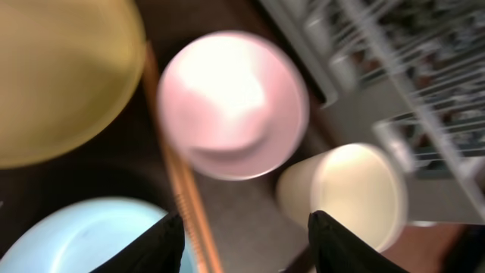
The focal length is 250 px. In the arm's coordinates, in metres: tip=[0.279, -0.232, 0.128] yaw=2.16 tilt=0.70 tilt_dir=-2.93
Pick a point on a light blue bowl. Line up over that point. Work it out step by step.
Light blue bowl: at (81, 235)
Where the gripper would land: (198, 200)
Offset right in the image ≈ -0.088 m
Offset up in the image ≈ -0.025 m
Image right, in the arm's axes = (cos(yaw), sin(yaw)) = (cos(2.16), sin(2.16)) = (-0.556, 0.831)
Image up, in the arm's axes = (-sin(yaw), cos(yaw)) = (-0.831, -0.556)
Move = offset right × image right + offset up × image up = -0.088 × (-0.556, 0.831) + (-0.025) × (-0.831, -0.556) = (0.070, -0.059) m
Target = tip + move = (0.279, -0.232) + (0.070, -0.059) = (0.349, -0.291) m
Length of the move = √(0.070² + (-0.059)²) = 0.092 m
Lined up before the move (within 0.02 m)? 0.092 ≥ 0.02, so no
